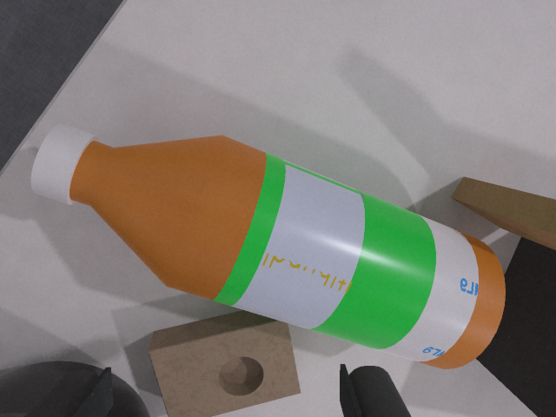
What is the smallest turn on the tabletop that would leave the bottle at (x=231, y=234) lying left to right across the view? about 23 deg
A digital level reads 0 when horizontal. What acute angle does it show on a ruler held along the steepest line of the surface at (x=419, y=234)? about 53 deg
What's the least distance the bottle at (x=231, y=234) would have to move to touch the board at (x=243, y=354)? about 1.1 cm
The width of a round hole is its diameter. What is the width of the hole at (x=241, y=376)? about 2.5 cm
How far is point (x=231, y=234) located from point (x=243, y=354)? about 9.7 cm
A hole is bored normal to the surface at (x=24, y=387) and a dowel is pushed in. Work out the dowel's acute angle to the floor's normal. about 83 deg
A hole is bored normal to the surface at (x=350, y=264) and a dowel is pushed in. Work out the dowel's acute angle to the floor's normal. about 14 deg
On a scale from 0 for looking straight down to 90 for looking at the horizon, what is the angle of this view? about 16 deg
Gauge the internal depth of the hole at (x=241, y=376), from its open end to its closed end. about 1.0 cm
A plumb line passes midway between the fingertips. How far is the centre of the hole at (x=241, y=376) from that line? about 6.5 cm
